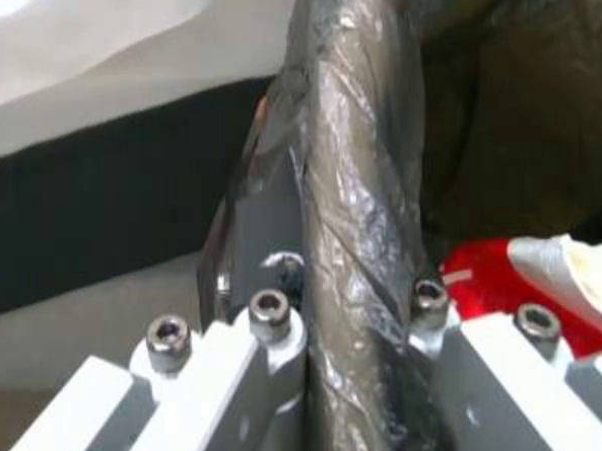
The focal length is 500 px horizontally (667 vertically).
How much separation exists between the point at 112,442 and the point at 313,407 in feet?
0.121

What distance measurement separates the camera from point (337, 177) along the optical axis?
0.099m

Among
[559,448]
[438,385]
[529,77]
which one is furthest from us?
[529,77]

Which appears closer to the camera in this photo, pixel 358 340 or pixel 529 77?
pixel 358 340

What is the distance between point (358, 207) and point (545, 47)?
0.128 meters

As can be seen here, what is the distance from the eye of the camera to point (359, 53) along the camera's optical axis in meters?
0.106

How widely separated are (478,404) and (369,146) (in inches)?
1.58

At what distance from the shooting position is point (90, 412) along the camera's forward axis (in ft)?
0.235

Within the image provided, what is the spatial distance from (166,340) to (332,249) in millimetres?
33

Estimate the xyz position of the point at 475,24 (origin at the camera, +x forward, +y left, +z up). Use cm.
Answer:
(17.3, -5.9, 5.2)

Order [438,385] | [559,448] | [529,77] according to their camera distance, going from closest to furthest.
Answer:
[559,448] → [438,385] → [529,77]

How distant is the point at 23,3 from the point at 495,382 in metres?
0.131

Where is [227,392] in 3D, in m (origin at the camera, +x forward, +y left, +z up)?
(0.075, 0.011, -0.019)

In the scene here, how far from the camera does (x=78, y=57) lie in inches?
5.57

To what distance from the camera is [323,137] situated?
10.2 cm

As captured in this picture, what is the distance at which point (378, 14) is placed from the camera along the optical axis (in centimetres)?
10.8

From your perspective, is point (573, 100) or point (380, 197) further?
point (573, 100)

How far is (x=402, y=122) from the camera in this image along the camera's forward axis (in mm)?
113

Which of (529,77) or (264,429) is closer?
(264,429)

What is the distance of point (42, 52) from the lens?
134mm

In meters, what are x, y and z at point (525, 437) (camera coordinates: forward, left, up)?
(0.074, -0.031, -0.022)

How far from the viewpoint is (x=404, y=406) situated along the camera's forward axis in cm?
9.4
